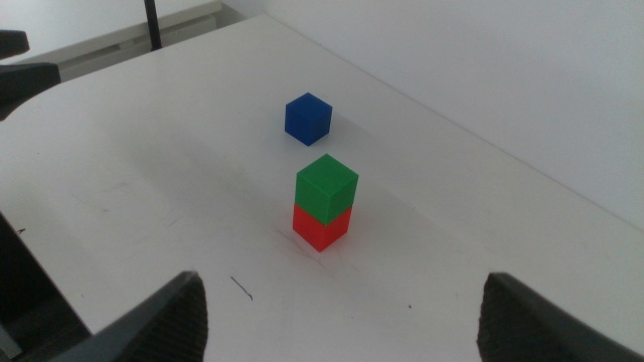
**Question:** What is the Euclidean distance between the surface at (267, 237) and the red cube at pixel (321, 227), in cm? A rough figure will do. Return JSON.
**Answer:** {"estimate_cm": 8}

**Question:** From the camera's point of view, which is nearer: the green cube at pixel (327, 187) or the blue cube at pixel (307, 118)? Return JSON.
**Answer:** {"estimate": "green cube"}

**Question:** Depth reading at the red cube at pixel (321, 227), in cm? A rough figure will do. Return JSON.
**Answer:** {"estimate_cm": 53}

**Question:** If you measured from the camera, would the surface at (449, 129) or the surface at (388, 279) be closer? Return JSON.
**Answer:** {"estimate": "surface at (388, 279)"}

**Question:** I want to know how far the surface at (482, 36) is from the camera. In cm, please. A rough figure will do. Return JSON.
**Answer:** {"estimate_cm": 66}

